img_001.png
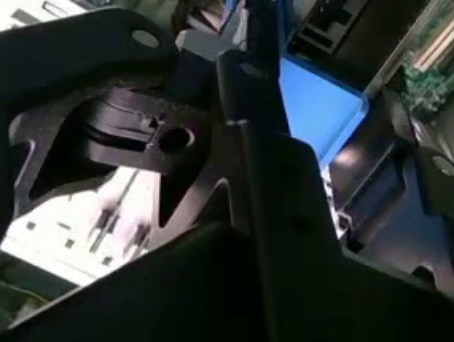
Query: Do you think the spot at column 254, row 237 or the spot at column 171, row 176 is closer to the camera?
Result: spot at column 254, row 237
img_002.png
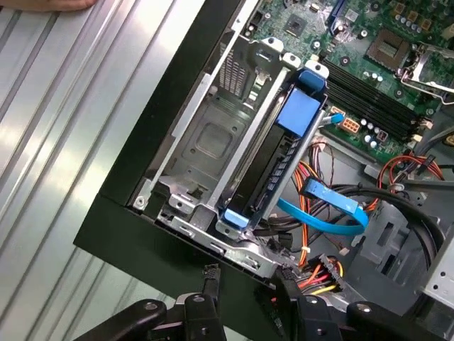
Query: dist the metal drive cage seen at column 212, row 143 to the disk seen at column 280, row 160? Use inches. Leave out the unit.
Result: 6.3
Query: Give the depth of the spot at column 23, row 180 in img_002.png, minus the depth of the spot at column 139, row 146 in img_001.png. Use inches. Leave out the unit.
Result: 8.9
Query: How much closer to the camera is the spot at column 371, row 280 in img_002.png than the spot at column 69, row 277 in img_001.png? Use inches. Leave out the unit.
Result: 14.4
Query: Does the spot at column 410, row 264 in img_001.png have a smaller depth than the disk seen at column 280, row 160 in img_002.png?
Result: Yes
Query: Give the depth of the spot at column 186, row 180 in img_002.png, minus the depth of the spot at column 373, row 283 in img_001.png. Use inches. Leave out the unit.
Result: 9.0
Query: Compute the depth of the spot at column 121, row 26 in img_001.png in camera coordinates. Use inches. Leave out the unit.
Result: 4.2
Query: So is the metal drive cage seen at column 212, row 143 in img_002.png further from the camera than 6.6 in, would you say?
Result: Yes
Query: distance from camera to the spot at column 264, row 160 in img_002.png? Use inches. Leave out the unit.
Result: 7.5
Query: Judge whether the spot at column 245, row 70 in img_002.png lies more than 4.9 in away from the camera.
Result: Yes
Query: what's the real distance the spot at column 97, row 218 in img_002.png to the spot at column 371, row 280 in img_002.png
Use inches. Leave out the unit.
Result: 10.6
